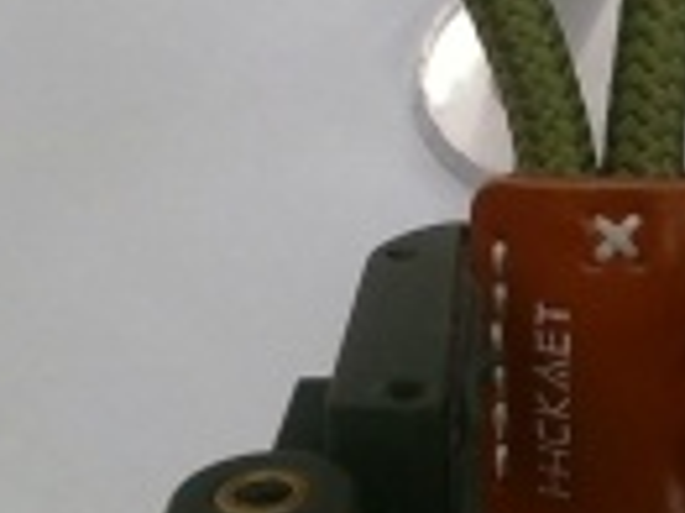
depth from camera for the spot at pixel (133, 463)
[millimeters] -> Depth: 288 millimeters.
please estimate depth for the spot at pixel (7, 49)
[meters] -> Depth: 0.315 meters.
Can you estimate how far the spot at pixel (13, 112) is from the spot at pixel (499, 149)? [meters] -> Somewhere around 0.124 meters.
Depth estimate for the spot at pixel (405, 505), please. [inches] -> Maybe 3.1 inches.
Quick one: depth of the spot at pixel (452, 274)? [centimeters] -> I'd estimate 9.9 centimeters.
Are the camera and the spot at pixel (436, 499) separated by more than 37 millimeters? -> Yes.
